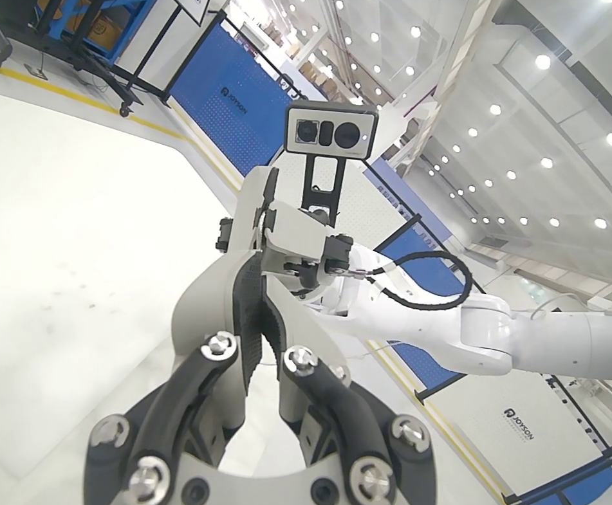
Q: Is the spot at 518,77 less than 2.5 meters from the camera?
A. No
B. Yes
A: A
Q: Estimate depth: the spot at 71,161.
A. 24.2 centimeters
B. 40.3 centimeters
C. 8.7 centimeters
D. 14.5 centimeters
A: B
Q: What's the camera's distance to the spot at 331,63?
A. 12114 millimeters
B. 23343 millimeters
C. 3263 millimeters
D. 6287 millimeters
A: D
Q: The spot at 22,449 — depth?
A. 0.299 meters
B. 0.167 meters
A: B
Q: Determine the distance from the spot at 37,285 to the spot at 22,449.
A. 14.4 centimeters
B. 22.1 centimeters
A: A
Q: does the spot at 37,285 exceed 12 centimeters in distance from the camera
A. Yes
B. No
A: A
